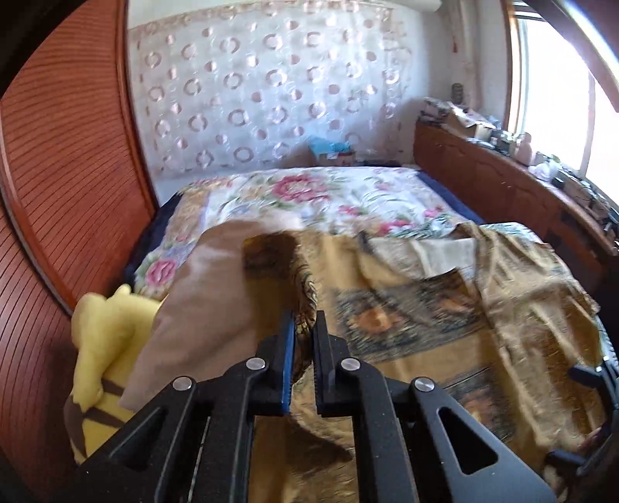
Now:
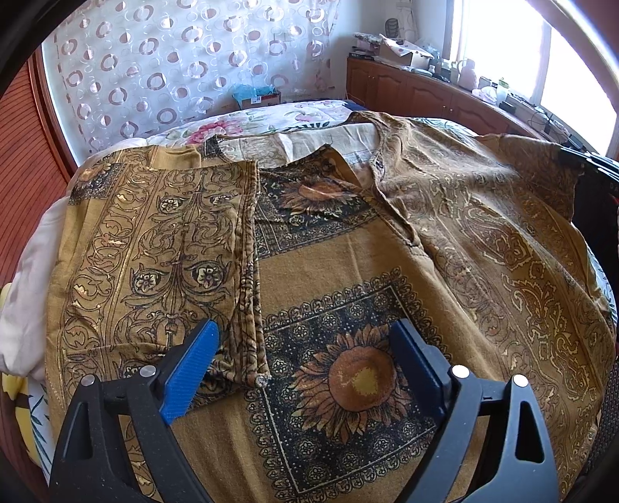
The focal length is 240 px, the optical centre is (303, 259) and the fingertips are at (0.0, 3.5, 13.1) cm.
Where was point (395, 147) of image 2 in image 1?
[490, 265]
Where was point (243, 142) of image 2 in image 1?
[385, 243]
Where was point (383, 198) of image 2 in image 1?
[486, 312]
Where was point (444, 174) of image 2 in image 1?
[518, 291]
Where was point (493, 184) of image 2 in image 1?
[545, 294]
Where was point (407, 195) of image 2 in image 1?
[498, 310]
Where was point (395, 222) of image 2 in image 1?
[492, 332]
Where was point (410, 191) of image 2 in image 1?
[499, 307]
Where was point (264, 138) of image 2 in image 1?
[401, 242]
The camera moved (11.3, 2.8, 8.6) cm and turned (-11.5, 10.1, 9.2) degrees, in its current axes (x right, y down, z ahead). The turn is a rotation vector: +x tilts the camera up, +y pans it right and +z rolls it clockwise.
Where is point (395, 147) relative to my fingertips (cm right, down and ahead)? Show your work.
In image 1: (490, 265)
Lens distortion: too large to triangulate
Depth ≈ 21.0 cm
Right of the camera ≈ 9.3 cm
Down from the camera ≈ -11.4 cm
Offset = (right, down, depth) - fingertips = (9.3, -11.4, 21.0) - (0.0, 3.5, 13.1) = (9.3, -14.9, 7.9) cm
Between the fingers? no
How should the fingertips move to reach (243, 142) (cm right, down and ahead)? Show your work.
In image 1: (385, 243)
Lens distortion: too large to triangulate
Depth ≈ 23.1 cm
Right of the camera ≈ -6.5 cm
Down from the camera ≈ -12.7 cm
Offset = (right, down, depth) - fingertips = (-6.5, -12.7, 23.1) - (0.0, 3.5, 13.1) = (-6.5, -16.2, 10.0) cm
Between the fingers? no
